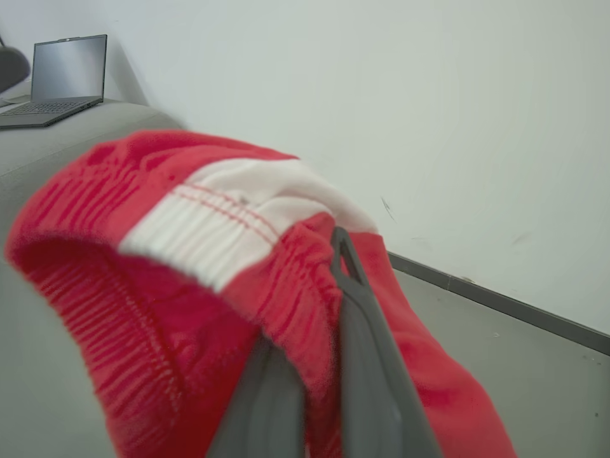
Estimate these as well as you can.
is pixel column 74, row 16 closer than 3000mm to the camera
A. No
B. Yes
B
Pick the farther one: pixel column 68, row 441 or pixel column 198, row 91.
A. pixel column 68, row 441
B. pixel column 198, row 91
B
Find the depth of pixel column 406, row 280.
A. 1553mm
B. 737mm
B
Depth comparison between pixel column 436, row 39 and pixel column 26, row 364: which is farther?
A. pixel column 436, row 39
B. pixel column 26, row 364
B
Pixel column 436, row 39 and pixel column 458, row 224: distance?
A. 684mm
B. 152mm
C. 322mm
C
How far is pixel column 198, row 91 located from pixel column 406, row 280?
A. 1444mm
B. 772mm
B
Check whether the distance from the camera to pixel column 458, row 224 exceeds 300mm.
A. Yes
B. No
A
